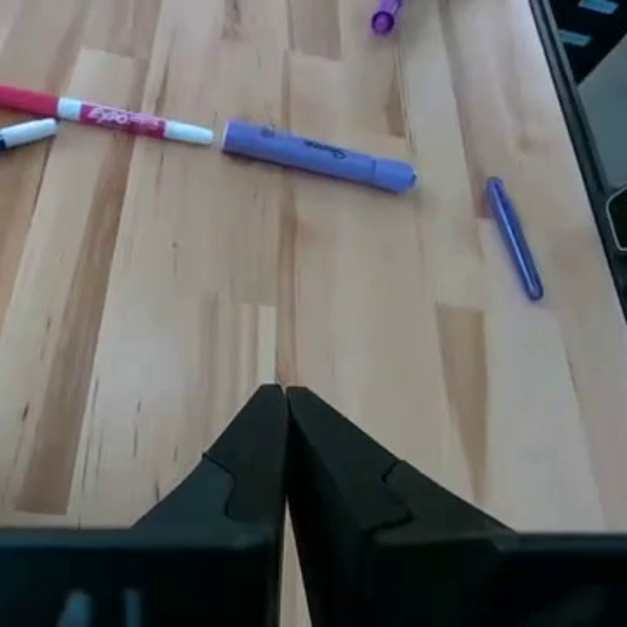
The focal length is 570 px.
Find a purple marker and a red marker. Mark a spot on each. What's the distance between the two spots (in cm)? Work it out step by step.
Purple marker: pixel (258, 141), depth ≈ 33.3 cm
Red marker: pixel (2, 96), depth ≈ 31.5 cm
Offset in the image plane ≈ 14.6 cm
Depth offset = 33.3 − 31.5 = 1.8 cm
Distance = √(offset in the image plane² + depth offset²) = √(14.6² + 1.8²) = 14.7 cm
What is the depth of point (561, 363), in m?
0.326
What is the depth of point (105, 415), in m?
0.255
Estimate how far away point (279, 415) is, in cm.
9.1
